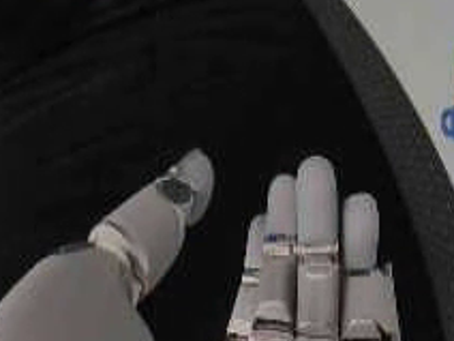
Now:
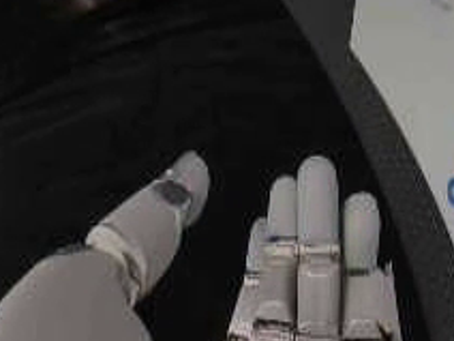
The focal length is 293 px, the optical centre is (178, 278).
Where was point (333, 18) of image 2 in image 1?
out of view
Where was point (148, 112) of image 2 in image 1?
[145, 83]
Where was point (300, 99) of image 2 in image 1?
[298, 63]
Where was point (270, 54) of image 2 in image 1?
[267, 20]
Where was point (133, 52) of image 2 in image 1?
[129, 25]
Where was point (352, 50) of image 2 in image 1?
[345, 3]
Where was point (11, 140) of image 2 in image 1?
[9, 121]
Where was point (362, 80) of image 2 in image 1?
[356, 31]
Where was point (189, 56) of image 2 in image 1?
[185, 26]
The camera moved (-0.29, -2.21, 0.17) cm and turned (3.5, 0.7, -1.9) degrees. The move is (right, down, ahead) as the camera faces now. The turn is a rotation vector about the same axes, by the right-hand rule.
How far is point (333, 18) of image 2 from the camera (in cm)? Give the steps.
Same point in image 1: out of view, so can't triangulate
Depth by eye ≈ 29.0 cm
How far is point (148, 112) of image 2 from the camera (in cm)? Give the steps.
Same point in image 1: (145, 83)
Lens distortion: too large to triangulate
Depth by eye ≈ 87.0 cm
